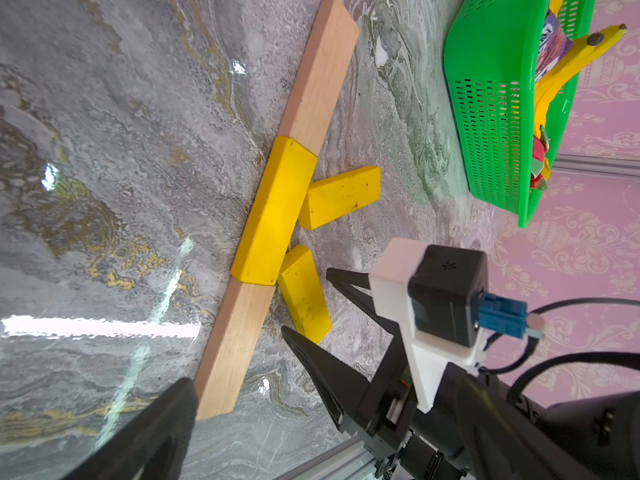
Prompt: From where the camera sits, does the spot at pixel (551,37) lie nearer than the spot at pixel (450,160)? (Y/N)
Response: Y

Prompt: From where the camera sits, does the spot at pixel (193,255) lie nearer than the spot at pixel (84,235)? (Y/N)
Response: N

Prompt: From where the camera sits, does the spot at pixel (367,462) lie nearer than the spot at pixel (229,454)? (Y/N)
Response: N

